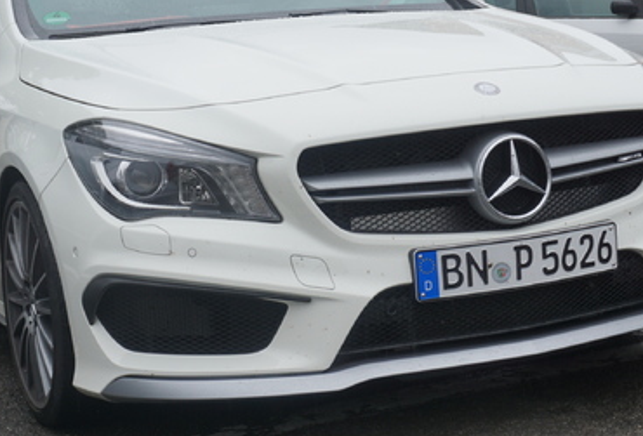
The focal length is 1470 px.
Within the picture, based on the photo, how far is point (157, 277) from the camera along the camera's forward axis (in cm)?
355

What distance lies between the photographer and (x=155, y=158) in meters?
3.63

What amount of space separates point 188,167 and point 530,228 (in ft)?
2.88

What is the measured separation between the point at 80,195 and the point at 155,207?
22cm

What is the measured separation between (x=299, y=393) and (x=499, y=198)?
704mm

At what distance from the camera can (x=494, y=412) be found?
157 inches

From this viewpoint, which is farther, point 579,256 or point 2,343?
point 2,343

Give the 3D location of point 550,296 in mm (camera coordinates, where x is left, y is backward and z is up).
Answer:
(-592, -3799, -203)

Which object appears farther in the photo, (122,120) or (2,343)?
(2,343)

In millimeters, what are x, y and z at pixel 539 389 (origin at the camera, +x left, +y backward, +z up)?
(-621, -4181, -490)

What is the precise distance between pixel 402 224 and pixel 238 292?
0.45 meters

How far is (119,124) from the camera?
3.73 m

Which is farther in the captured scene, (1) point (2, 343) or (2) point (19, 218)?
(1) point (2, 343)

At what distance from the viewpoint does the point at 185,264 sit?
354 centimetres

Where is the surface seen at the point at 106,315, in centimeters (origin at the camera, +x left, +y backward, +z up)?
(54, -368, -24)

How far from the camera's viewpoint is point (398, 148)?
369cm

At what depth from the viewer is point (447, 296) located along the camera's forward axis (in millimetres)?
3607

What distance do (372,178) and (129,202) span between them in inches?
23.8

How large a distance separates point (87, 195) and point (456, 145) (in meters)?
0.94

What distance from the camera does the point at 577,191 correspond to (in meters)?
3.86

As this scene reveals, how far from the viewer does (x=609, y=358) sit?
14.7 feet
